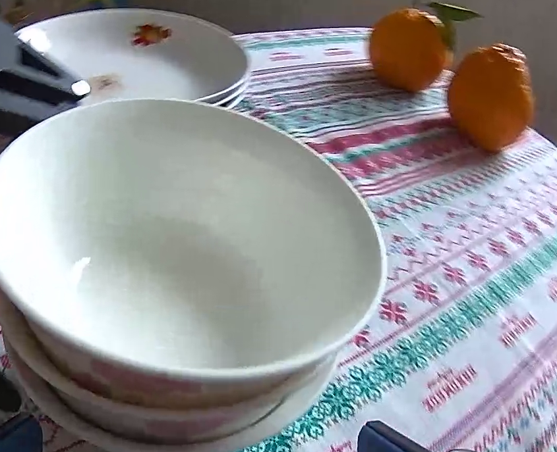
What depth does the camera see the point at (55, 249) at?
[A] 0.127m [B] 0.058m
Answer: A
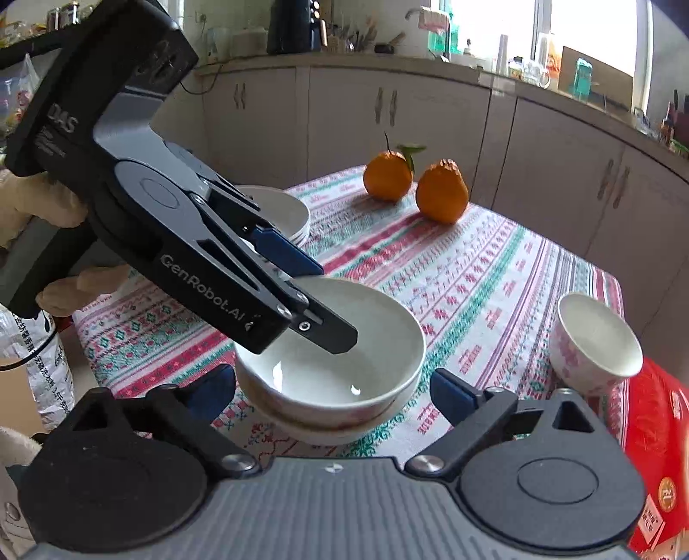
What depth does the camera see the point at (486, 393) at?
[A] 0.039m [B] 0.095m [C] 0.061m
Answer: B
